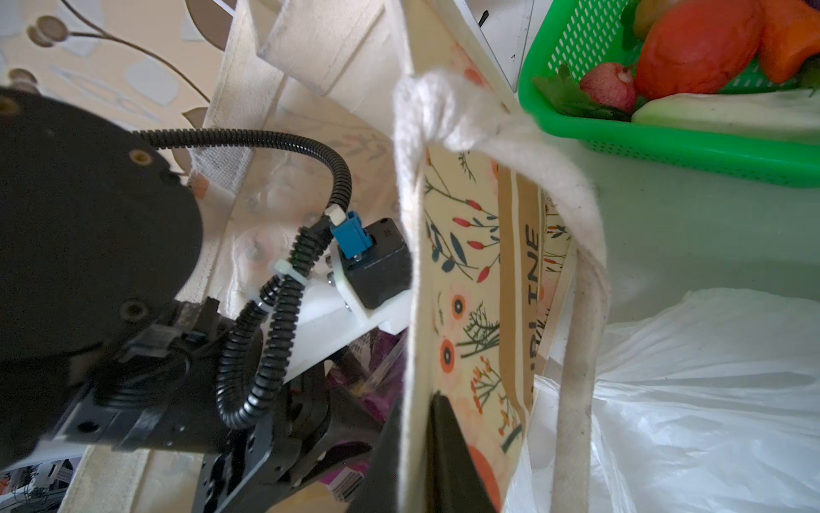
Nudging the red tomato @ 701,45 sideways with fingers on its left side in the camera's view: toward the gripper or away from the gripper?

Away from the gripper.

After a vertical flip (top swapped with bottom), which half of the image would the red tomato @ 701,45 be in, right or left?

Right.

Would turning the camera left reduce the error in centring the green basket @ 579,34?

No.

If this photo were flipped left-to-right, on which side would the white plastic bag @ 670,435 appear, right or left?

Left.

